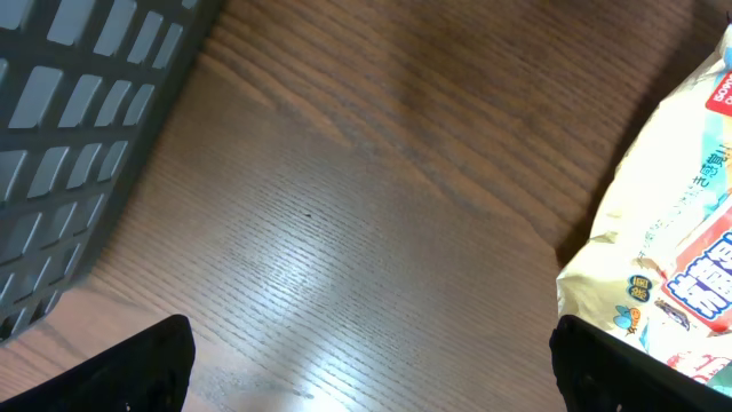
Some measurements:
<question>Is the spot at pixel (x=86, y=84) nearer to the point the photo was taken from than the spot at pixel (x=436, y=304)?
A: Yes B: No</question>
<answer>A</answer>
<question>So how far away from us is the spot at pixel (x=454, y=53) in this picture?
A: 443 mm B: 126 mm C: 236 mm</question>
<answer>C</answer>
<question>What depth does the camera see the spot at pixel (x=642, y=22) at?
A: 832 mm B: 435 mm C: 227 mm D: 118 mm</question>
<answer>C</answer>
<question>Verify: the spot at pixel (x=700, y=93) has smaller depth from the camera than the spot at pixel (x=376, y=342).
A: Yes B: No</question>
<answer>A</answer>
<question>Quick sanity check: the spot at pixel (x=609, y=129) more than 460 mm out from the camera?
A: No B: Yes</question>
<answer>A</answer>
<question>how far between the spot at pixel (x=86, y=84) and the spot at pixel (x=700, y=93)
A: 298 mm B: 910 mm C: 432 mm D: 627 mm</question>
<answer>A</answer>
